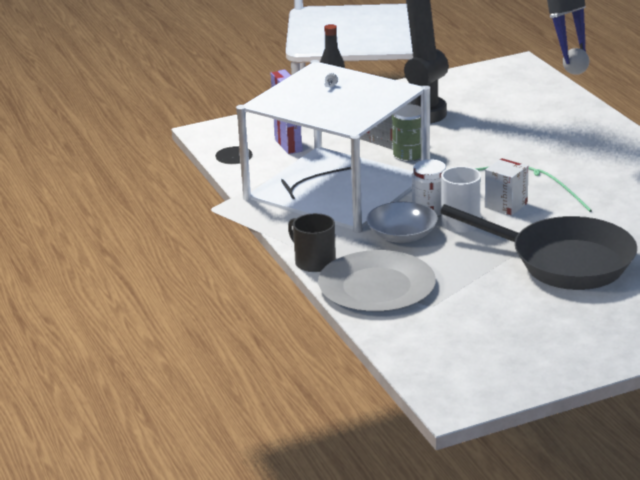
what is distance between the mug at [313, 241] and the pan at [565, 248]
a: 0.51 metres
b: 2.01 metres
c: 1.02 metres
a: 0.51 metres
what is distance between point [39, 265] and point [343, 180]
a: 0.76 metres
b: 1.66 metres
b: 1.66 metres
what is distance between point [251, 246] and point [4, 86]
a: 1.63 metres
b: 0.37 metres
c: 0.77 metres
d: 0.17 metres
a: 1.63 metres
